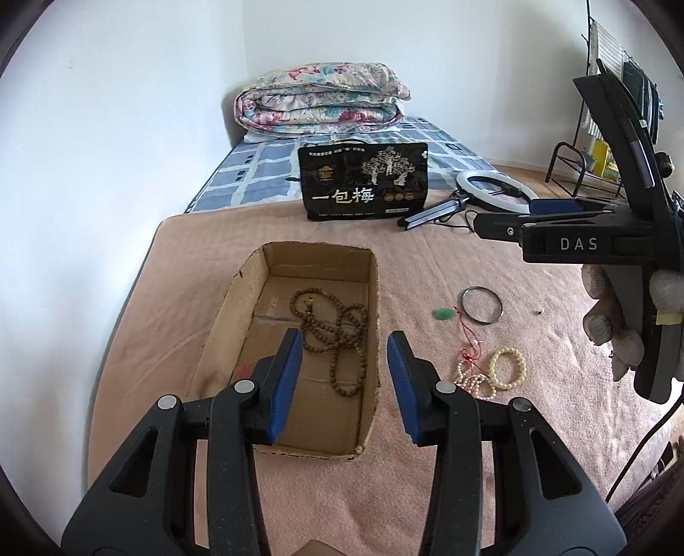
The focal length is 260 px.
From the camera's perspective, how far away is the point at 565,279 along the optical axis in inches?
14.72

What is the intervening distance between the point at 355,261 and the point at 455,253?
0.644 feet

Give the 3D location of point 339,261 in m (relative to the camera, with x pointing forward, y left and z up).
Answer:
(0.369, 0.005, 0.011)

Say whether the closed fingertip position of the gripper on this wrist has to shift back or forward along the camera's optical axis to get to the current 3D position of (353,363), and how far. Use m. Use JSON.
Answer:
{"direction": "forward", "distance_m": 0.158}

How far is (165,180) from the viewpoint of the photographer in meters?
0.516

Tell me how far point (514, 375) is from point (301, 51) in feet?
5.387

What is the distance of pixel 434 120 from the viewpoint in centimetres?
144.5

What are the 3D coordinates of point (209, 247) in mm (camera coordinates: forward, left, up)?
(457, 255, 42)

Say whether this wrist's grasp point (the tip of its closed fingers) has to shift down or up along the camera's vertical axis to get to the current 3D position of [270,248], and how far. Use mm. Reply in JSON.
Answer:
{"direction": "up", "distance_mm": 64}

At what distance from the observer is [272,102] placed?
0.878m

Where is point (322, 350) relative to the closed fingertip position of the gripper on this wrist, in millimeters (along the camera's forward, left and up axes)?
(168, 24, -60)

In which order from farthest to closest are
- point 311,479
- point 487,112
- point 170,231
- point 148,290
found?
point 487,112 → point 170,231 → point 148,290 → point 311,479

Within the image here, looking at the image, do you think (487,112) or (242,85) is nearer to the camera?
(242,85)

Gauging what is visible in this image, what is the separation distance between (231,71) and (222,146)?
1.386 ft

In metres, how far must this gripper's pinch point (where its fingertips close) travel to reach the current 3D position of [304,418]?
0.169

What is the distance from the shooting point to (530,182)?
1.478m

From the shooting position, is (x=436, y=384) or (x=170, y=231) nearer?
(x=436, y=384)

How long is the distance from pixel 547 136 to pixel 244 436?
96.65 inches

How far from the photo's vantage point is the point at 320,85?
0.853 metres

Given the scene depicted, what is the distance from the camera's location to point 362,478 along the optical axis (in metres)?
0.199

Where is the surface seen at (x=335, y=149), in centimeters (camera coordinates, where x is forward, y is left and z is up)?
(42.2, 1.2, 20.7)

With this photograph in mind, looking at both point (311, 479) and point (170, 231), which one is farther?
point (170, 231)

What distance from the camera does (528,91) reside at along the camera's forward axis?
122.3 cm

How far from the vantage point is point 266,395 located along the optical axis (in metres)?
0.078

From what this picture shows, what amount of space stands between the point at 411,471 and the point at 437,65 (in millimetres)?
1823

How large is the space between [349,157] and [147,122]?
47.5cm

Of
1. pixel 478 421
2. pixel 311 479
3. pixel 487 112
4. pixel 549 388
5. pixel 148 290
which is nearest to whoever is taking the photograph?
pixel 478 421
